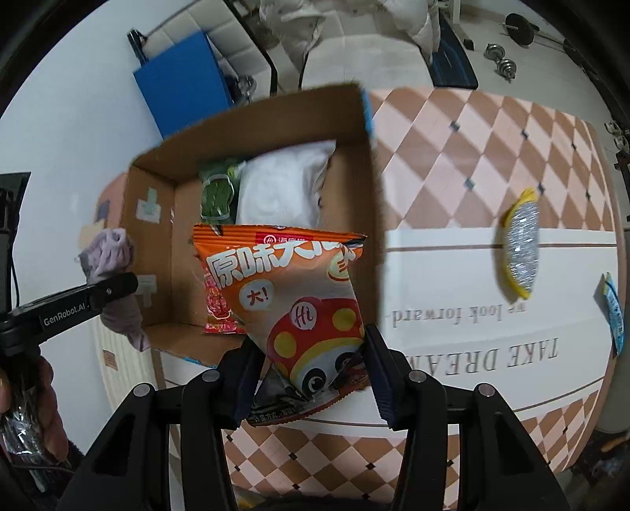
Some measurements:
Tell me the distance from the camera to the orange snack bag located at (291,299).
A) 45 millimeters
B) 94 millimeters
-> B
Tell me the distance from the camera to the red packet located at (217,311).
A) 281 millimeters
B) 468 millimeters
-> A
Tell me the distance from the camera to the checkered tablecloth located at (473,138).
A) 394 millimeters
B) 232 millimeters
C) 137 millimeters
-> B
Tell me the distance from the camera to the box located at (158,252).
A) 149 millimeters
B) 326 millimeters
C) 713 millimeters
-> B
Tell me the distance from the camera to the surface at (244,467).
A) 531 millimeters
B) 316 millimeters
C) 891 millimeters
-> B
